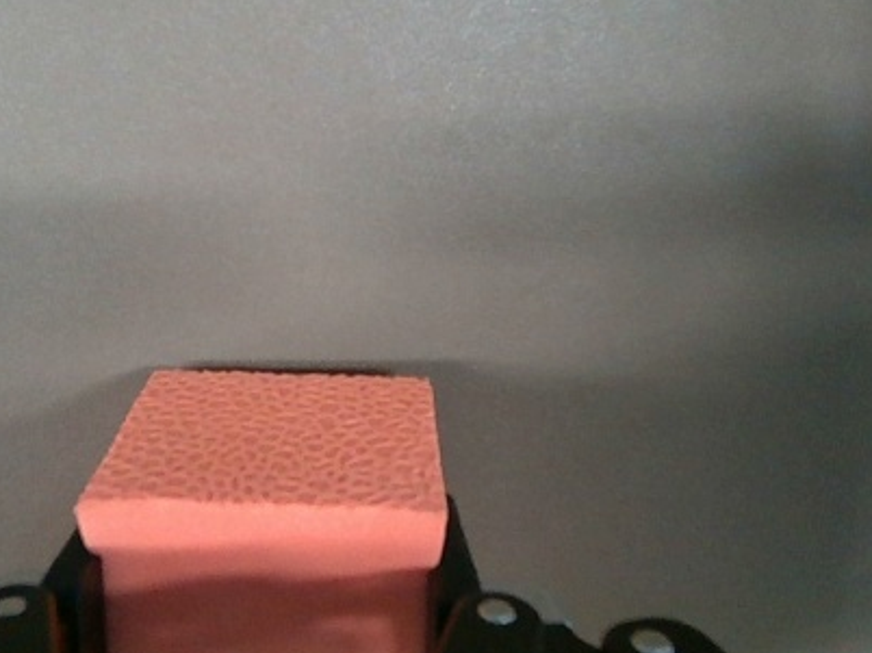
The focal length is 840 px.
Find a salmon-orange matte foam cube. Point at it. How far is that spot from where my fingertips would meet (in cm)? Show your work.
Where the fingertips would meet: at (275, 561), depth ≈ 16.4 cm
Salmon-orange matte foam cube: at (261, 510), depth ≈ 12.7 cm
Ahead = object depth - fingertip depth = 12.7 - 16.4 = -3.7 cm
Right of the fingertips ≈ 0.0 cm
Down from the fingertips ≈ -2.2 cm
Total distance = sqrt(ahead^2 + right^2 + down^2) = sqrt((-3.7)^2 + 0.0^2 + (-2.2)^2) = 4.3 cm
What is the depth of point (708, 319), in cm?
19.9
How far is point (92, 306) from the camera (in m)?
0.186
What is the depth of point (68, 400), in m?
0.188
